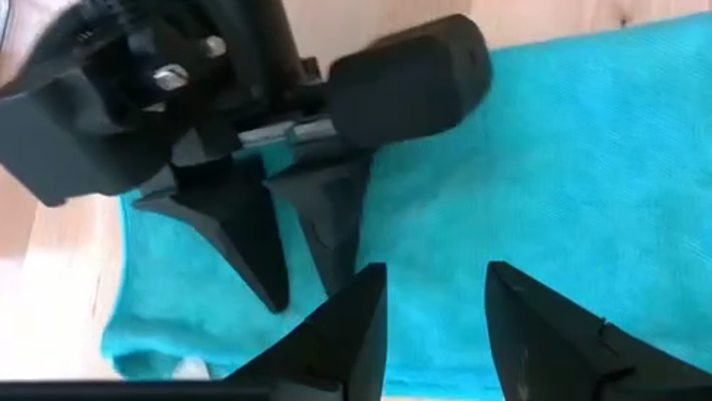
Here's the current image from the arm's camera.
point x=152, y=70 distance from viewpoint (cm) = 15
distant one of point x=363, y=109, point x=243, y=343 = point x=243, y=343
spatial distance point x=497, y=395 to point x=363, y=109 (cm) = 12
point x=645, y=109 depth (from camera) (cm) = 18
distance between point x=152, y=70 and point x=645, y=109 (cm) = 18
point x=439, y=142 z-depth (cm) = 21
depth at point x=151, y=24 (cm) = 15
